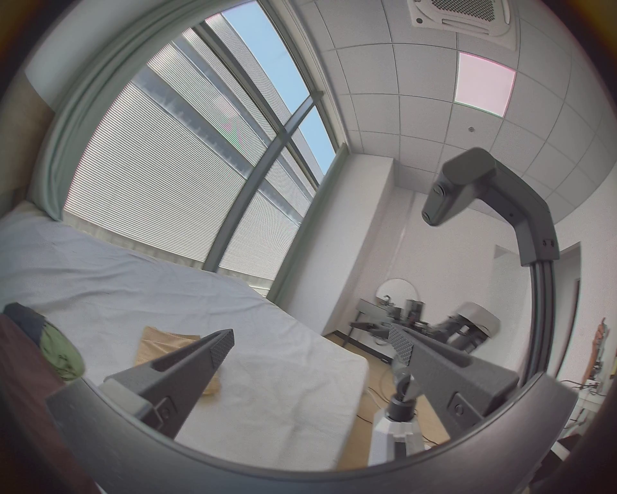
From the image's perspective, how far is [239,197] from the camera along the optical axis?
1.551 meters

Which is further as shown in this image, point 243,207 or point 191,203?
point 243,207

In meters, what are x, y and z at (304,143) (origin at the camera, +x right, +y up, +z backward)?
(-0.050, 1.400, -2.020)

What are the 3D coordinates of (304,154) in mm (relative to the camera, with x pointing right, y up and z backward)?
(-59, 1263, -2079)

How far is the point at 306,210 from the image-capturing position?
242.5cm

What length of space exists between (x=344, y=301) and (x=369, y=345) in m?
0.873

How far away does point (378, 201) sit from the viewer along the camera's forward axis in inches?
89.68

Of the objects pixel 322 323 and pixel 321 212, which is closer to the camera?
pixel 322 323

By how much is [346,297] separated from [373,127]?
100.02 inches

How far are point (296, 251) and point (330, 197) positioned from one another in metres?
1.003

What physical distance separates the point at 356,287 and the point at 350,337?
2.696 feet

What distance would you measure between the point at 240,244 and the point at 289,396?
1484mm

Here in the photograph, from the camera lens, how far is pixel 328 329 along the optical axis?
7.129ft

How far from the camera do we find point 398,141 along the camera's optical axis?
1.992 m

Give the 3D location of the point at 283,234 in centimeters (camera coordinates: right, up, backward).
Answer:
(-32.7, 18.1, -219.5)

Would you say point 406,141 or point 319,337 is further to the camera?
point 406,141

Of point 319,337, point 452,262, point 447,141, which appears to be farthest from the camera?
point 452,262

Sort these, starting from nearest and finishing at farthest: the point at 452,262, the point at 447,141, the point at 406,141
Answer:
the point at 447,141 → the point at 406,141 → the point at 452,262

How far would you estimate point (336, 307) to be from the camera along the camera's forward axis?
6.997 feet

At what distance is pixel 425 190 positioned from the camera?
258.9cm

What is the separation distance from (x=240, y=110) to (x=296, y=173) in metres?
1.040

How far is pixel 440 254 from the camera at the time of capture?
2.344 metres

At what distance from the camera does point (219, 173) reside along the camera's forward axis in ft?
4.275
